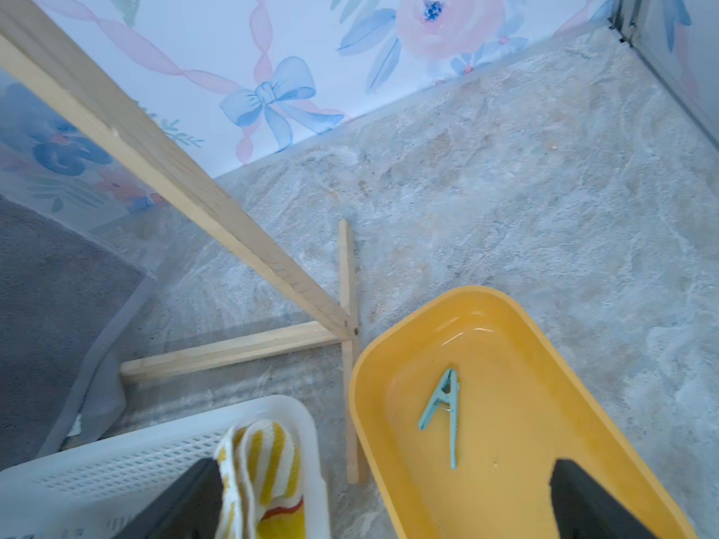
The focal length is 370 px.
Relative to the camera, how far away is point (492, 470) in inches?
12.26

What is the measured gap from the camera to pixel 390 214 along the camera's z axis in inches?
18.78

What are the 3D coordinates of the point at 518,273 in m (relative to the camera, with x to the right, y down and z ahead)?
(0.173, 0.004, 0.384)

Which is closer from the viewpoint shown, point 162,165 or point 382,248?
point 162,165

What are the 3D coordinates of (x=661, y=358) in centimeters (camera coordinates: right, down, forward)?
(26.8, 7.3, 30.5)

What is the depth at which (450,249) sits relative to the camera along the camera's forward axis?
0.425m

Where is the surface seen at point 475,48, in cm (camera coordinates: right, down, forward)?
(17.3, -30.5, 52.9)

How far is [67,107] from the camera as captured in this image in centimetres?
15.0

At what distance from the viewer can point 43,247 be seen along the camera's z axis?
17.24 inches

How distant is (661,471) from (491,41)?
1.727 feet

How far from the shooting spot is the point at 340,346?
0.420 m

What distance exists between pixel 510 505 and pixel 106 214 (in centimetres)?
75.3

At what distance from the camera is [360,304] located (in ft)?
1.426

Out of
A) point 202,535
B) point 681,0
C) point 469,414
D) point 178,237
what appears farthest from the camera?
point 178,237

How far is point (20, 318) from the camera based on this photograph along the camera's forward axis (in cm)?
44.4

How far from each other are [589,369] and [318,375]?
0.273 metres

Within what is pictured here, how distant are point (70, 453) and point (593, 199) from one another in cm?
56.1

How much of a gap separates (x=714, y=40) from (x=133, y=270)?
28.23 inches

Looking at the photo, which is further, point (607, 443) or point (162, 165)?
point (607, 443)

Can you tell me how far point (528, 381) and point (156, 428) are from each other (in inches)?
12.91

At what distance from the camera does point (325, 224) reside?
509 mm

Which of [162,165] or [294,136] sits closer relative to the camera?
[162,165]

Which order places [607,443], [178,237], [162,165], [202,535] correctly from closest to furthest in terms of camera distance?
[202,535]
[162,165]
[607,443]
[178,237]
